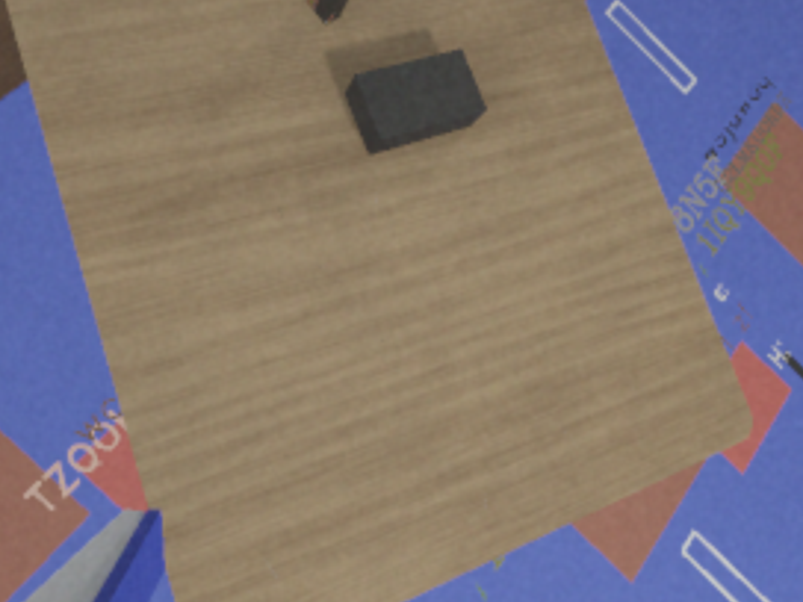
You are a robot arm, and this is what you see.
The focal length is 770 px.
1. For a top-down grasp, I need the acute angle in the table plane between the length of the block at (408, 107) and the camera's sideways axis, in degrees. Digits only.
22
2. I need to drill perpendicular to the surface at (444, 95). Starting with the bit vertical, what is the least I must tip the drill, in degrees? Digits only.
0
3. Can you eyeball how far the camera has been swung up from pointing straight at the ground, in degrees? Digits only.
21
